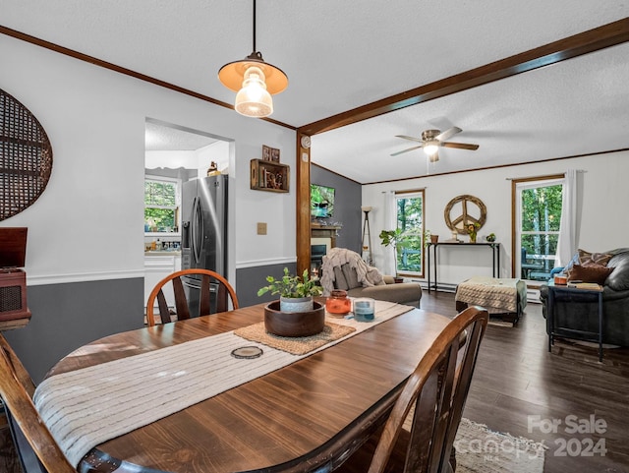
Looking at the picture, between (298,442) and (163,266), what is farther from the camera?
(163,266)

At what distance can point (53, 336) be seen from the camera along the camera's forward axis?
85.0 inches

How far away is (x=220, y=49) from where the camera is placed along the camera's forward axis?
2285mm

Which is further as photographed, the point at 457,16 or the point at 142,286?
the point at 142,286

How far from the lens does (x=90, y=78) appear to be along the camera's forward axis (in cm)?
235

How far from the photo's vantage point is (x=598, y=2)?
1.85 metres

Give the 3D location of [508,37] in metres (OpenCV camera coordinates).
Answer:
(1.29, -1.32, 2.19)

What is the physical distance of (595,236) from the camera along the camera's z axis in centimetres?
518

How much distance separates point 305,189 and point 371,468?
343 centimetres

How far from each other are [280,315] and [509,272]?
235 inches

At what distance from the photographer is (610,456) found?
171 centimetres

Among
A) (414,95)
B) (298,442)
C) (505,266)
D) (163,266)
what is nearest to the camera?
(298,442)

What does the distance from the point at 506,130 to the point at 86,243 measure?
16.6ft

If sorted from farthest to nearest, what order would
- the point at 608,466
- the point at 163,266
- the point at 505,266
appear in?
the point at 505,266 > the point at 163,266 > the point at 608,466

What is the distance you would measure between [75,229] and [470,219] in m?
6.29

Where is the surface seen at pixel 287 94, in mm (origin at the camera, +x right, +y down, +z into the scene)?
(-246, -1291, 2992)

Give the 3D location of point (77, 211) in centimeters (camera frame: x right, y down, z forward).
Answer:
(-164, -17, 227)

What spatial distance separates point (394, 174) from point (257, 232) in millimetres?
4499

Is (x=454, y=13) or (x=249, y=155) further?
(x=249, y=155)

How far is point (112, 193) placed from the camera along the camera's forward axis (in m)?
2.43

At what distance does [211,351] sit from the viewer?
115cm

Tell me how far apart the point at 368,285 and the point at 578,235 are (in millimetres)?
4010

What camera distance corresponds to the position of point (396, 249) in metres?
7.40
